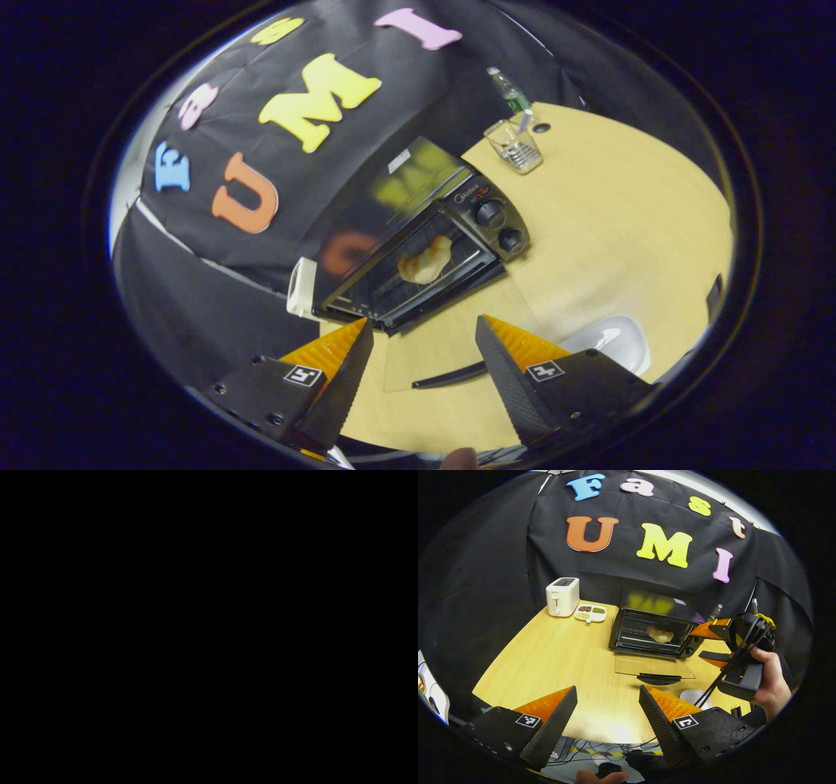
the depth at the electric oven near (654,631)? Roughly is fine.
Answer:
approx. 49 cm
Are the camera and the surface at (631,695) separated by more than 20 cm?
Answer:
yes
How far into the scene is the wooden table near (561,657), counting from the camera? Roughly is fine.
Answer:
approx. 41 cm
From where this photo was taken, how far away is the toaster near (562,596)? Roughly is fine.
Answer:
approx. 52 cm
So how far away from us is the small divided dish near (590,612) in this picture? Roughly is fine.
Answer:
approx. 65 cm
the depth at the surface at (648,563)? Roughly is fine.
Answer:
approx. 75 cm
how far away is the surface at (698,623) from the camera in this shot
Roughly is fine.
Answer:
approx. 42 cm
